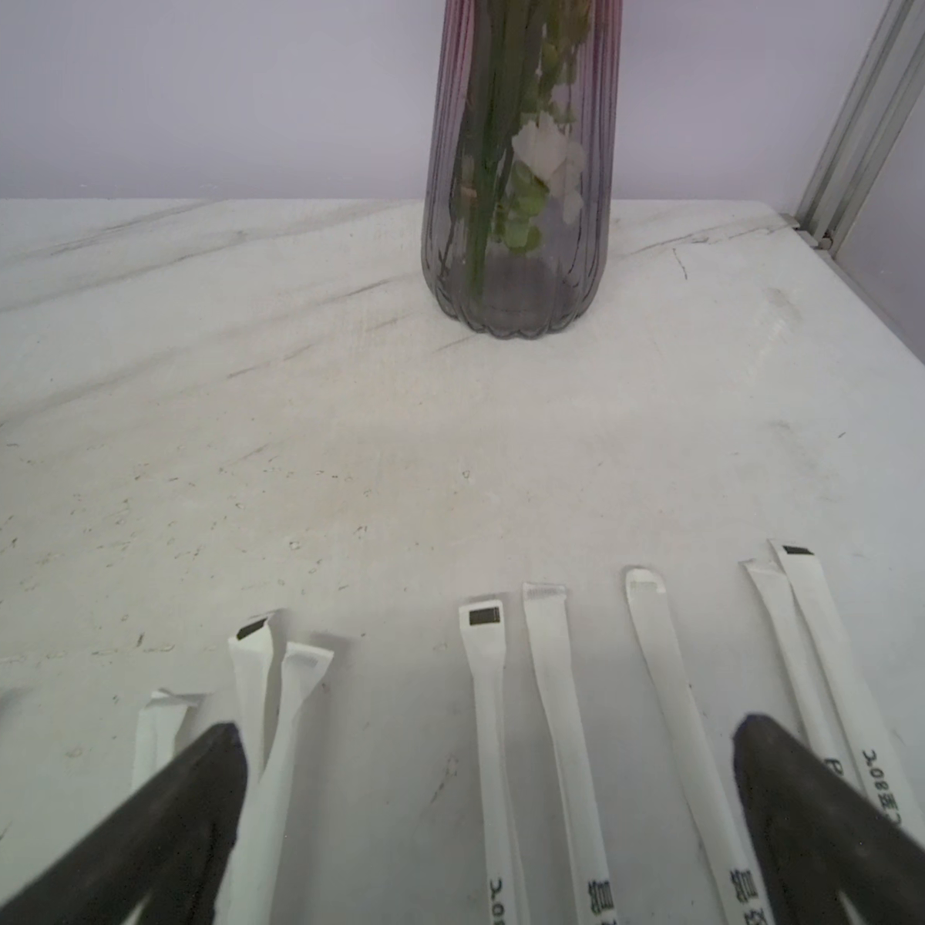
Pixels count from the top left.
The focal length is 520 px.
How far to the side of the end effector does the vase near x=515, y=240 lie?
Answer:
0.5 in to the right.
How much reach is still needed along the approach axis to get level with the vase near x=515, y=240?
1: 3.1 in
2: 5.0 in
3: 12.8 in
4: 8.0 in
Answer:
4
